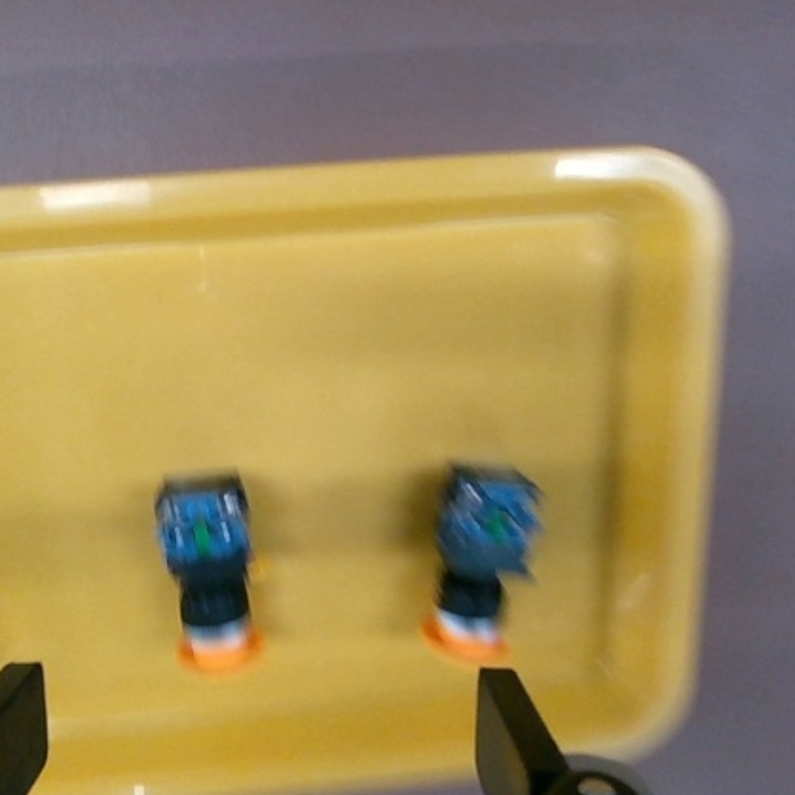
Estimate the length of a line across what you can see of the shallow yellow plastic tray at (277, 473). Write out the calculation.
Real size ~ 26.4 cm
Opposite edges: (265, 169), (308, 794)
Apparent size = sqrt((308 - 265)**2 + (794 - 169)**2) = 626 px
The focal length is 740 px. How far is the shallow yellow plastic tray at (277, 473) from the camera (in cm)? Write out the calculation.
Depth = focal length * real size / apparent size = 740 * 26.4 / 626 = 31.2 cm
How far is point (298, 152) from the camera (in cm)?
28.9
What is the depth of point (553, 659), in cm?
35.8
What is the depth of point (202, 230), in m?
0.291
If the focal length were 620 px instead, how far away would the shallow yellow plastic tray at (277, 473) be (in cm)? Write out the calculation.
Depth = focal length * real size / apparent size = 620 * 26.4 / 626 = 26.1 cm
